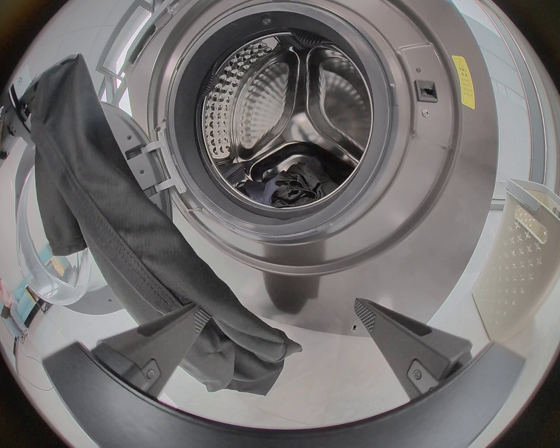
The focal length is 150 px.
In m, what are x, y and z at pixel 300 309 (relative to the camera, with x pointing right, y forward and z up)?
(0.043, 0.299, -0.184)

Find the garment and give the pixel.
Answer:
(116, 221)

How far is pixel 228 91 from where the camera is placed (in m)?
0.35

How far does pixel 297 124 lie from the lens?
371mm

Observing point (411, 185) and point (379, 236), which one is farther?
point (379, 236)

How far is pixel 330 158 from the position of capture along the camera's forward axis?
1.284ft

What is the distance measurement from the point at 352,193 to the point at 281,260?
153 mm

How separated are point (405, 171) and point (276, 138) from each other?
15.14 inches

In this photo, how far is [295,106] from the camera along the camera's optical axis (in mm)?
346

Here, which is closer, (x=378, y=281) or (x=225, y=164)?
(x=378, y=281)

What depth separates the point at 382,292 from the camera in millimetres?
197

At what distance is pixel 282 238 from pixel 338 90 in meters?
0.40

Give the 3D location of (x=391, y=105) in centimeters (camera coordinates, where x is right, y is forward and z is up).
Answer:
(10.0, 9.4, 10.6)

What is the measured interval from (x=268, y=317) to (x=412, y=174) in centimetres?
45.2

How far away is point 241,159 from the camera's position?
513 mm

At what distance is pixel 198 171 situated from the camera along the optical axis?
0.823 feet

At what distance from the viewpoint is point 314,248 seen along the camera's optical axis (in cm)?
20.9

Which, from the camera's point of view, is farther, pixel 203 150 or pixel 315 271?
pixel 203 150
